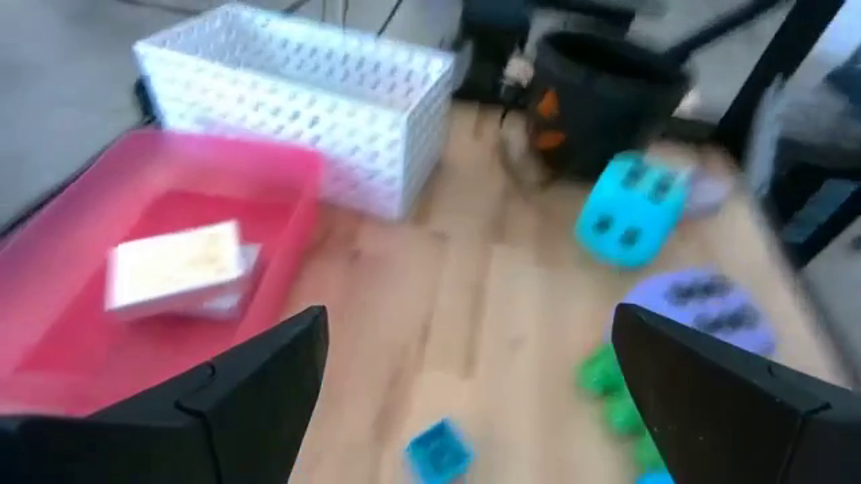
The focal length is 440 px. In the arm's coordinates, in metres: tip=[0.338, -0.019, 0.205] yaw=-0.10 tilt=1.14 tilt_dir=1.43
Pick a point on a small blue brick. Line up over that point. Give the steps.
Small blue brick: pixel (437, 451)
Where the gripper would land: below the image
Error right in the image ≈ 0.012 m
Error up in the image ≈ 0.041 m
Image right, in the arm's axes = (cos(yaw), sin(yaw)) = (cos(-0.10), sin(-0.10)) = (0.995, -0.100)
Image up, in the arm's axes = (-sin(yaw), cos(yaw)) = (0.100, 0.995)
Move = error right × image right + error up × image up = 0.012 × (0.995, -0.100) + 0.041 × (0.100, 0.995) = (0.016, 0.040) m
Target = tip + move = (0.338, -0.019) + (0.016, 0.040) = (0.354, 0.021) m
Length of the move = √(0.016² + 0.040²) = 0.043 m
Lined up before the move (within 0.02 m)? 0.043 ≥ 0.02, so no
